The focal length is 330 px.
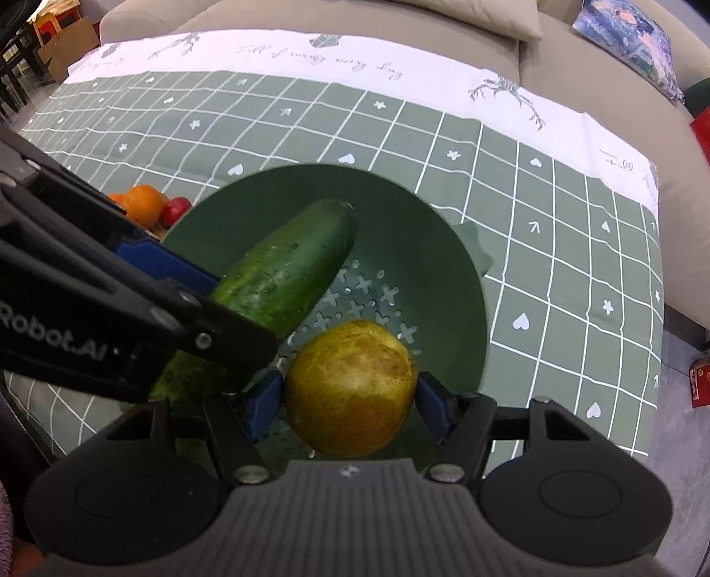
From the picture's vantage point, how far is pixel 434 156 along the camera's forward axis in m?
0.300

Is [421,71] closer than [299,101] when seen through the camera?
No

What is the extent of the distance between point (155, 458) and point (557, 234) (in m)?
0.338

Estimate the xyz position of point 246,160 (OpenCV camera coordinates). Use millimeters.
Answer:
(-101, -135, 296)

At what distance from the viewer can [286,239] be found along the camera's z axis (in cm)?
13.2

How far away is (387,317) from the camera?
0.783 ft

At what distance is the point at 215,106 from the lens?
33.3 cm

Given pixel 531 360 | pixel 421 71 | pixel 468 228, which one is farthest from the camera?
pixel 421 71

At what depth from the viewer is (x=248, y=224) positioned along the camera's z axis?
210mm

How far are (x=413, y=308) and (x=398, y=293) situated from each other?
0.017m

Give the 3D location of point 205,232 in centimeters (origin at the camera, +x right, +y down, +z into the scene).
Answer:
(-9.1, -4.2, 19.3)

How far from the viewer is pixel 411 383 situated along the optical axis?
0.128m

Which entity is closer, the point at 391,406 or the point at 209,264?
the point at 391,406

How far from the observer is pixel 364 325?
5.51 inches

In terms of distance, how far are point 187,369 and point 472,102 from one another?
0.411 m

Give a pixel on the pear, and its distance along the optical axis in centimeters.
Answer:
(351, 389), 11.8 centimeters

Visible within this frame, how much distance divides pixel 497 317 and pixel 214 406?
0.221 metres

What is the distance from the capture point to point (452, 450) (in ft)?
0.212
